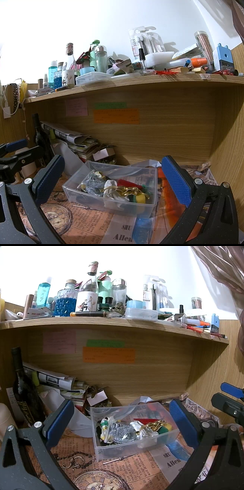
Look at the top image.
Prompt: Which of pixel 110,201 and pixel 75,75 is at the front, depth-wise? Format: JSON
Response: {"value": "pixel 110,201"}

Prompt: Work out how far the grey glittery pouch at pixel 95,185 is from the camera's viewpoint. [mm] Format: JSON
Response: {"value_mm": 284}

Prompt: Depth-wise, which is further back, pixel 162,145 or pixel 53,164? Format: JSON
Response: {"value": "pixel 162,145"}

